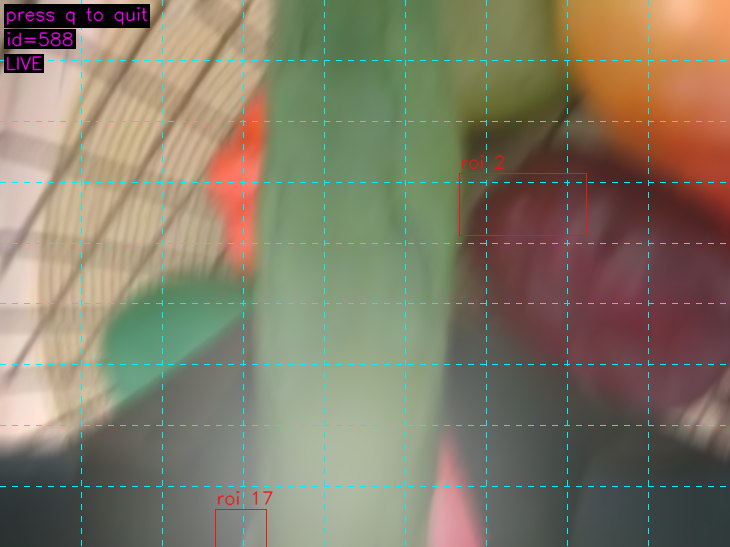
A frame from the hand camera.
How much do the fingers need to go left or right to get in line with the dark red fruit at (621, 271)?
Right: 7.2cm
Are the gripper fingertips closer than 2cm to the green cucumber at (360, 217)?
Nope
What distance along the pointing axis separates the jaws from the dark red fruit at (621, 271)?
3.3cm
